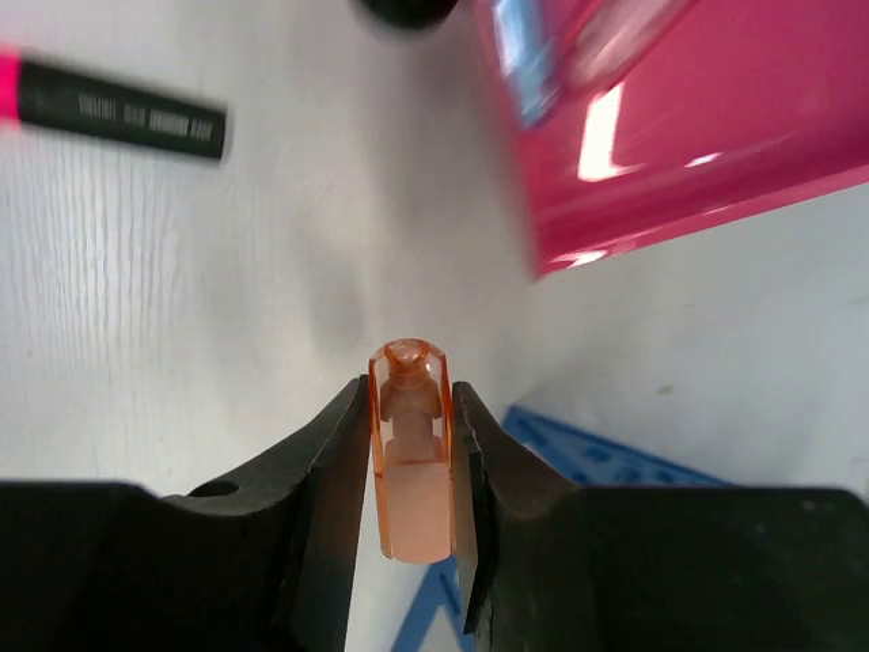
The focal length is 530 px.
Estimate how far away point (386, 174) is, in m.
0.268
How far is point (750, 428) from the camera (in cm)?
38.1
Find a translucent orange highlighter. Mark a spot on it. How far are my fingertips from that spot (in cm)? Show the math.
Where the fingertips would meet: at (412, 393), depth ≈ 14.9 cm
Translucent orange highlighter: at (410, 489), depth ≈ 14.4 cm
Forward = object depth - fingertip depth = 14.4 - 14.9 = -0.5 cm
Right of the fingertips ≈ 0.0 cm
Down from the fingertips ≈ 2.6 cm
Total distance = √(forward² + right² + down²) = √((-0.5)² + 0.0² + 2.6²) = 2.6 cm
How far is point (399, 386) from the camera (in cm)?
14.2
